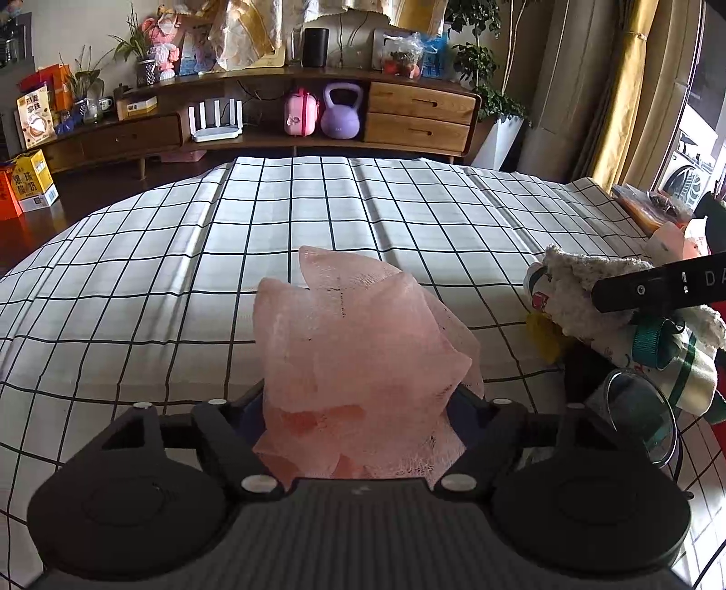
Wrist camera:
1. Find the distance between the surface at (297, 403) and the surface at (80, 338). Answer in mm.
~194mm
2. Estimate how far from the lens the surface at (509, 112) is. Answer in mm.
~1286mm
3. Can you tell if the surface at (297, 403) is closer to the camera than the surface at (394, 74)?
yes
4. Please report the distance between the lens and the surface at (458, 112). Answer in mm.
~1293mm
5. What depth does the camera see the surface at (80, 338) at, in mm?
~181mm
